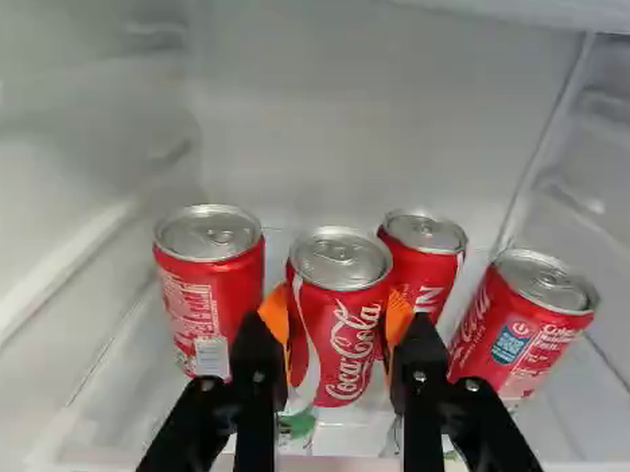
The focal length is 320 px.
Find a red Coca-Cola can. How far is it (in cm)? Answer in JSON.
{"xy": [338, 268], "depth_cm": 15.0}
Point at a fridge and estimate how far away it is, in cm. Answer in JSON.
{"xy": [535, 80], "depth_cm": 31.4}
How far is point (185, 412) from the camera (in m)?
0.113
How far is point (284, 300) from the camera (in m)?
0.157
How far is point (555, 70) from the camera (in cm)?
31.0
